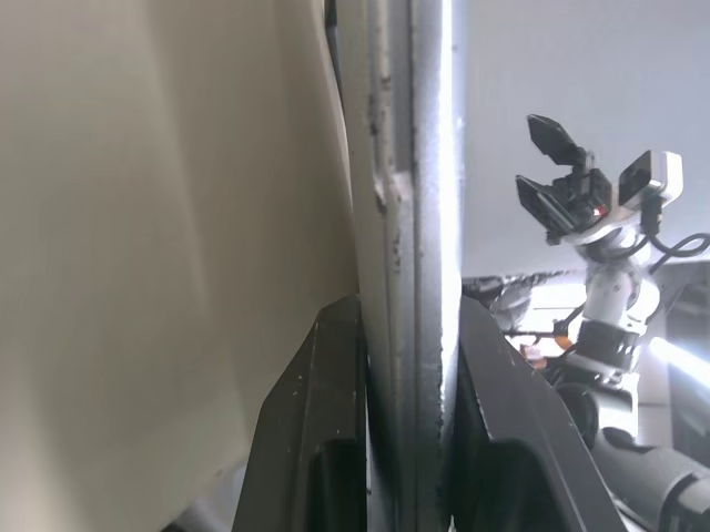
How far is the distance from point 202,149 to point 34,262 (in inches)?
2.21

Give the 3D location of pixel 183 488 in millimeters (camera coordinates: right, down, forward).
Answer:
(-40, 52, 101)

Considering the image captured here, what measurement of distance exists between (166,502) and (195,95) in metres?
0.104

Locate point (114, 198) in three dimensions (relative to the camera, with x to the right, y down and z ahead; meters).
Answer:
(-0.052, -0.014, 0.094)

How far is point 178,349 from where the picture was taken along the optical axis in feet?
0.341

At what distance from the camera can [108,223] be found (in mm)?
92

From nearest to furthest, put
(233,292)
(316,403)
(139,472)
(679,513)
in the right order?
(316,403) < (139,472) < (233,292) < (679,513)

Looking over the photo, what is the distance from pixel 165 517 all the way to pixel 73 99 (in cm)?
9.2

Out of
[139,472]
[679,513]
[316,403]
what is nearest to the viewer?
[316,403]

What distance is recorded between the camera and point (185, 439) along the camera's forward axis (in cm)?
10.3

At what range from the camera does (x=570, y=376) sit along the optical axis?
415mm

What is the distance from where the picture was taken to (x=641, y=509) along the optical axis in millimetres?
312

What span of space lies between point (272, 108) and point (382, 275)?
11.1cm

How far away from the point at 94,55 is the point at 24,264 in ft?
0.158

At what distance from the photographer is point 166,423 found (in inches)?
3.89

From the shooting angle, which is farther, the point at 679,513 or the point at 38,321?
the point at 679,513

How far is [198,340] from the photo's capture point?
11.0 cm

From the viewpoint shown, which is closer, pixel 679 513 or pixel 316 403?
pixel 316 403

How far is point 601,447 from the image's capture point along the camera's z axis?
1.188 ft

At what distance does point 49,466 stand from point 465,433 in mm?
73

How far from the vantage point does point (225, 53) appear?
13.4 cm

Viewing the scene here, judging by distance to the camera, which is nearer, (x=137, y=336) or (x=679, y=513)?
(x=137, y=336)

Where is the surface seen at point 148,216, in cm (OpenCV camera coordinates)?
(-4.8, -1.1, 10.2)
